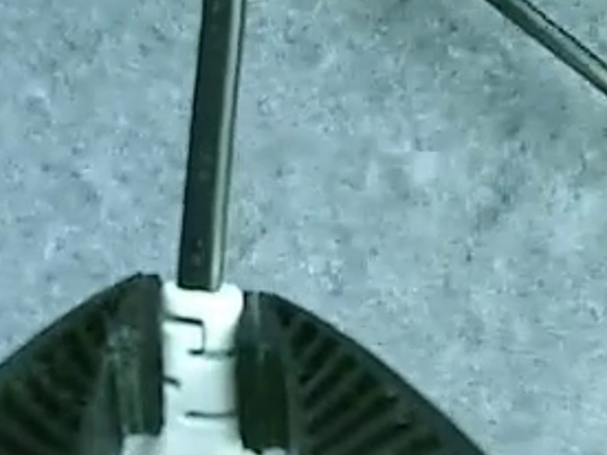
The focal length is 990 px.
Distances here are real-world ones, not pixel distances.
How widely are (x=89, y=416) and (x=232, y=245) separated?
13.6cm

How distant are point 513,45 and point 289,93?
5.3cm

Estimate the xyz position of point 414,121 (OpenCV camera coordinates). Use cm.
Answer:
(2.6, -2.5, 23.4)

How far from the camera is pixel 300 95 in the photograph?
0.754 ft

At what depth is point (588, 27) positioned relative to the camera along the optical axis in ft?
0.756

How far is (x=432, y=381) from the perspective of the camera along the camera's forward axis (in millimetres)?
257

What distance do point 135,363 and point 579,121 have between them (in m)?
0.154

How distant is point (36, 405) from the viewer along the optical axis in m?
0.105

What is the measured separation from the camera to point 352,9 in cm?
22.4

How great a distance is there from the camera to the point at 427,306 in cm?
25.0

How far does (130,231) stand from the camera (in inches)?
9.35

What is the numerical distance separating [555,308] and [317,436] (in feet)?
0.525

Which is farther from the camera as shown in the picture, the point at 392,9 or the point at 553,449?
the point at 553,449

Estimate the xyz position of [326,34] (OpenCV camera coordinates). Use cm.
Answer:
(0.5, -4.4, 22.5)

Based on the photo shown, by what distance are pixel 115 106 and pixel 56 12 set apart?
0.025m

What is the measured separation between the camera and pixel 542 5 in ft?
0.747

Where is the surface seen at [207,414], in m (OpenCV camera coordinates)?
(-0.012, 0.023, 0.127)

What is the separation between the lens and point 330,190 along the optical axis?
23.8 cm

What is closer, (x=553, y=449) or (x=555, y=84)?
(x=555, y=84)

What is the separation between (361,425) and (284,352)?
0.015 metres
